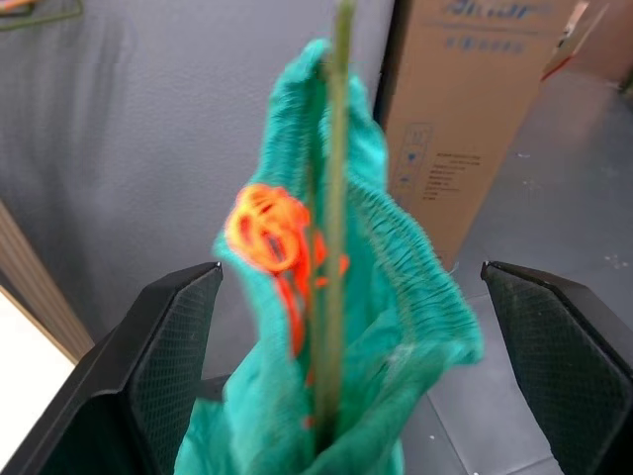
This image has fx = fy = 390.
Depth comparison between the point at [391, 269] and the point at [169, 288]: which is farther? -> point at [391, 269]
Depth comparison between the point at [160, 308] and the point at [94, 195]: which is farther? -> point at [94, 195]
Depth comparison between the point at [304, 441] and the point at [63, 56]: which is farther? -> point at [63, 56]
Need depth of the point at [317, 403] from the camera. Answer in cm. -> 10.1
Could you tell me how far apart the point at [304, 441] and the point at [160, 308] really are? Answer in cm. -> 4.9
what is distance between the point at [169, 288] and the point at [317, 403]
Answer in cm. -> 4.9
